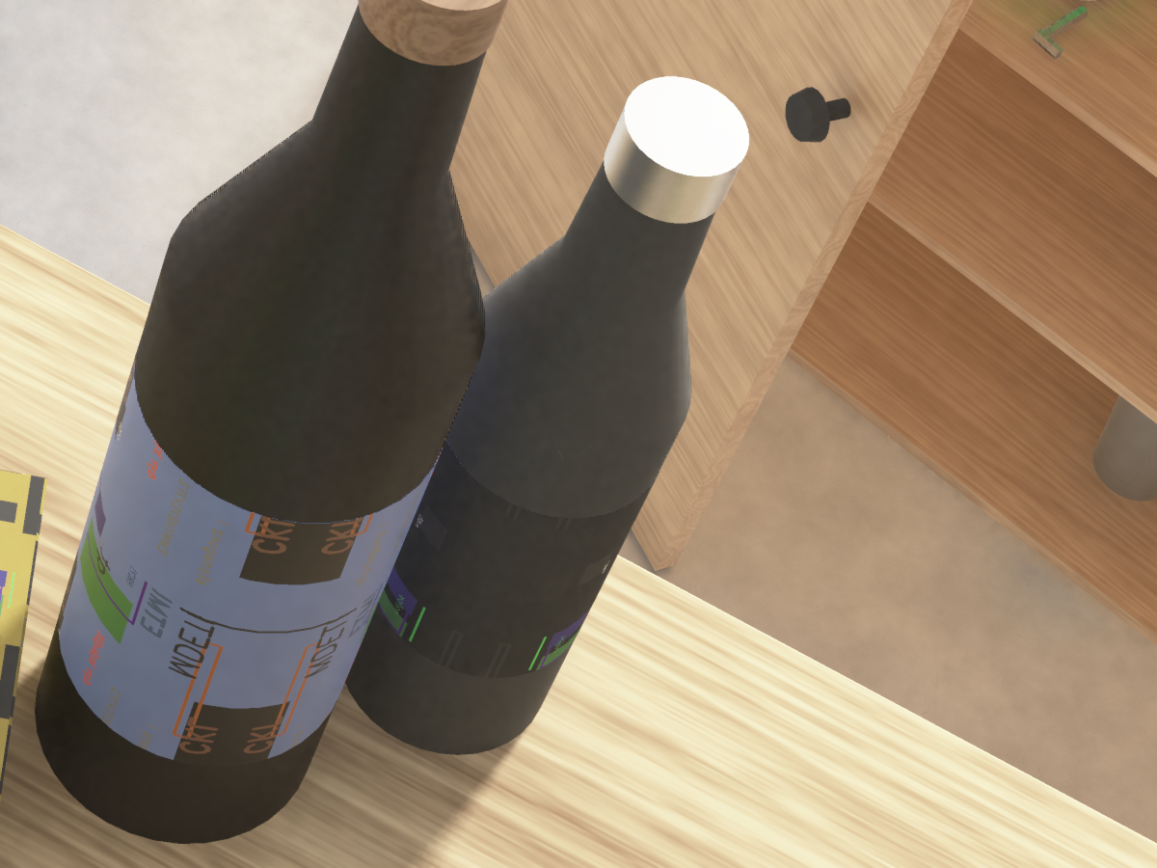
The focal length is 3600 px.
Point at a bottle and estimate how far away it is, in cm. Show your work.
Location: (273, 445)
Endpoints: (134, 361), (440, 453)
Apparent size = sqrt((440 - 134)**2 + (453 - 361)**2) = 320 px
Physical size ~ 7.4 cm
Depth = focal length * physical size / apparent size = 3600 * 7.4 / 320 = 83.2 cm
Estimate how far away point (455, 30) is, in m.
0.736
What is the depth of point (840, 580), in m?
2.101
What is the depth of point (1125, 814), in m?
2.058
